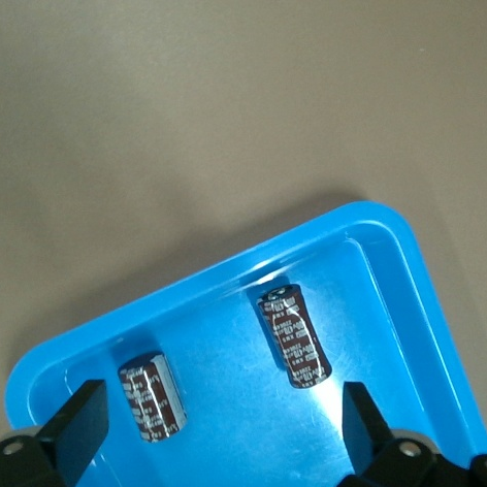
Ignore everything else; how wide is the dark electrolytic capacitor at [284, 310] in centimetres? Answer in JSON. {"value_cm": 2.5}
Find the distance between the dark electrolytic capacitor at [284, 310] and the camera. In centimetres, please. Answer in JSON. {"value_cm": 24.3}
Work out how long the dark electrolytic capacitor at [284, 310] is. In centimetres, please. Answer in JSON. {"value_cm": 6.4}
